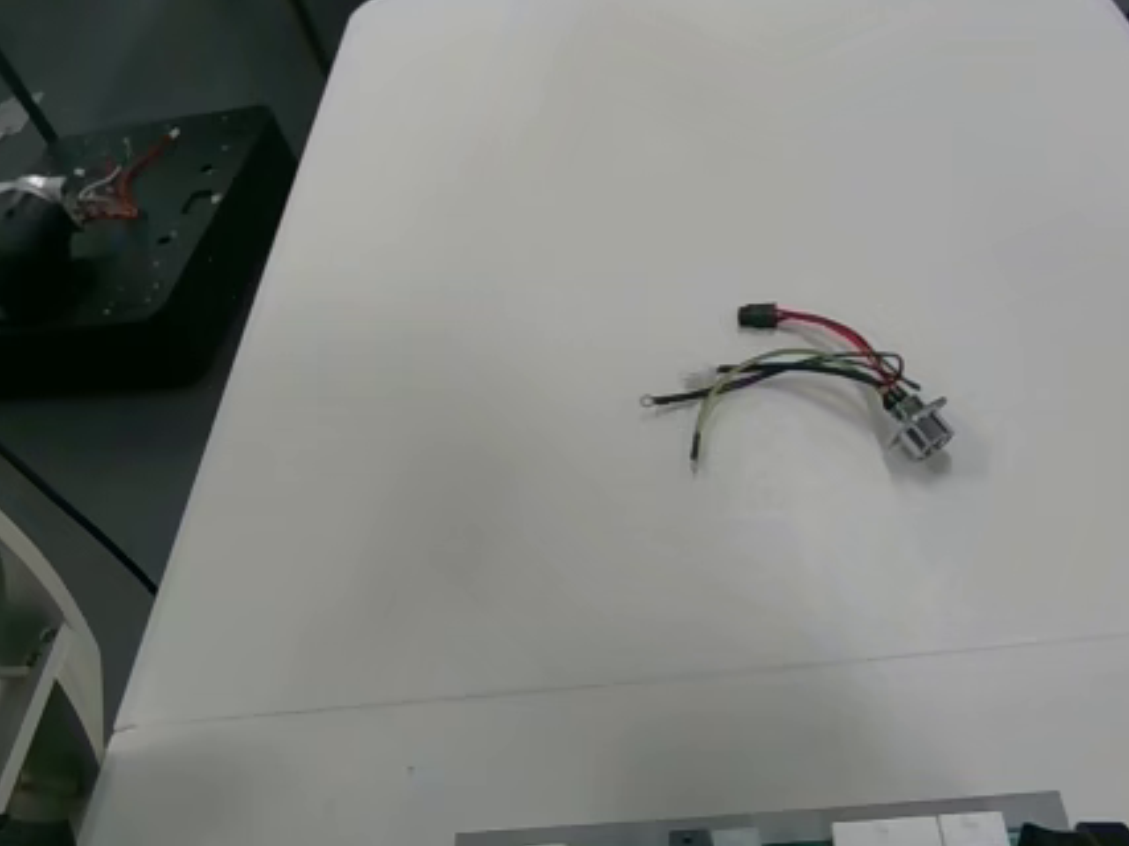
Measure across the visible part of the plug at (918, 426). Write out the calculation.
True size ≈ 3.6 cm
Edge pixels: (918, 397), (918, 458)
Size in pixels = 458 − 397 = 61 px
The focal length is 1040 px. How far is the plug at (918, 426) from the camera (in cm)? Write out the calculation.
Distance = focal length × true size / size in pixels = 1040 × 3.6 / 61 = 61.4 cm
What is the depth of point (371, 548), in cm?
64.2
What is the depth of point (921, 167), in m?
0.767
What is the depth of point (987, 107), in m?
0.799
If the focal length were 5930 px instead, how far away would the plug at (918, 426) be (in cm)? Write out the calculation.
Distance = focal length × true size / size in pixels = 5930 × 3.6 / 61 = 350.0 cm
